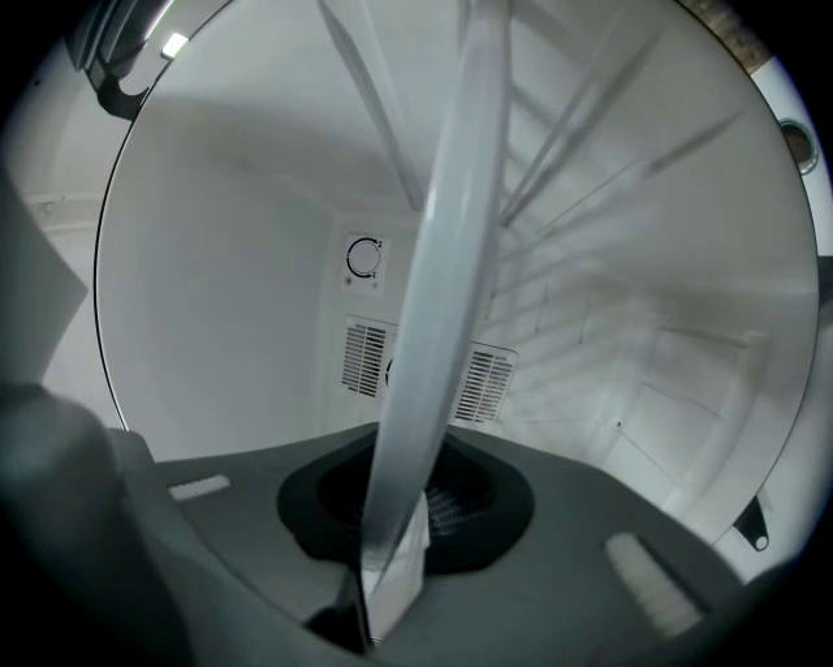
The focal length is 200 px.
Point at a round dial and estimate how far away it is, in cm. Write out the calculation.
Pixel: (365, 258)
Opposite edges: (363, 237), (363, 278)
Span in the image = 278 - 237 = 41 px
True span ≈ 4.7 cm
Distance = focal length × true span / span in the image = 200 × 4.7 / 41 = 22.9 cm
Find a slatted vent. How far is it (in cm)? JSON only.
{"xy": [365, 357], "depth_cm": 22.9}
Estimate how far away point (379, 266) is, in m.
0.21
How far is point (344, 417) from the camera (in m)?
0.24
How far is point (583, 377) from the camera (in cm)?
19.0
